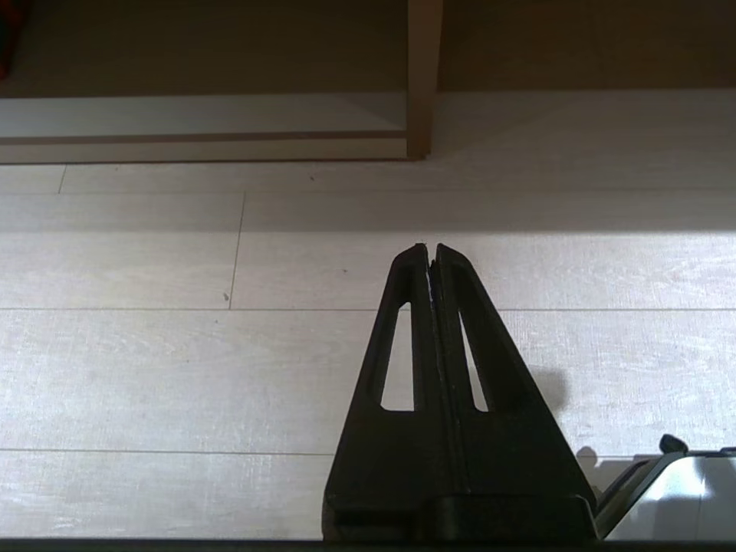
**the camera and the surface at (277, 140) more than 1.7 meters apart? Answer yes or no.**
no

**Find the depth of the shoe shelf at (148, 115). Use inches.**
30.3 inches, roughly.

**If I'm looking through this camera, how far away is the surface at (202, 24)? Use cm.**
That's 82.8 centimeters.

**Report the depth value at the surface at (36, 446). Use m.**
Depth: 0.675 meters.

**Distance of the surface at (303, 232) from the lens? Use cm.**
76.2 centimeters, roughly.

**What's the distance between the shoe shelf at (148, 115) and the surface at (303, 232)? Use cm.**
That's roughly 29.7 centimeters.

